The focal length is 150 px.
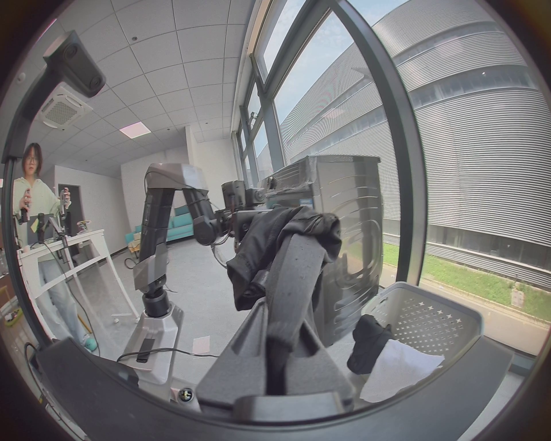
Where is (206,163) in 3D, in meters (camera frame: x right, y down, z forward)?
(-2.411, -1.963, 4.685)

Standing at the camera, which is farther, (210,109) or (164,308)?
(210,109)

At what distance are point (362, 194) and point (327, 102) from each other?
0.906m

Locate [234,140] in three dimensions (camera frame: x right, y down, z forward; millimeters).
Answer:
(-1409, -2745, 4662)

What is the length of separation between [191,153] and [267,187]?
411.2 centimetres

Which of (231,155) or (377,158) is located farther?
(231,155)

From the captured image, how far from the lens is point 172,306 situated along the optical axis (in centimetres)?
40.9

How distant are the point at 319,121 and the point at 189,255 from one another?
301.5 centimetres

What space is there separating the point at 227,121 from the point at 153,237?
4666mm

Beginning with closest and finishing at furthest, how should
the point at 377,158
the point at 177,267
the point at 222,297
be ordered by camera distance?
1. the point at 377,158
2. the point at 222,297
3. the point at 177,267

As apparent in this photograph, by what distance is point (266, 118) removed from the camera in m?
1.852

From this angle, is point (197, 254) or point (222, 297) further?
point (197, 254)

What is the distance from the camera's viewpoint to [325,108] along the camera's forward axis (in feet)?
3.212

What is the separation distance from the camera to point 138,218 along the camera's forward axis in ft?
13.430

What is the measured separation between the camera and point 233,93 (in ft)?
8.509

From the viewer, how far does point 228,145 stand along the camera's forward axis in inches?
191.79

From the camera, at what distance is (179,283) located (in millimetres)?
1548

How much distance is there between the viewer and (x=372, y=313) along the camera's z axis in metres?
0.438

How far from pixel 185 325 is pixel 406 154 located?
65.75 inches

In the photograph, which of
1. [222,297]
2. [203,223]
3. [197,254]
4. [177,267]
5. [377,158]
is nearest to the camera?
[203,223]

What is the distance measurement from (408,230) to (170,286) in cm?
223.0

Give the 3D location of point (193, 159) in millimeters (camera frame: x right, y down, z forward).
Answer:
(-2352, -1742, 3765)

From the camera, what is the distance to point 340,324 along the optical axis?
599mm
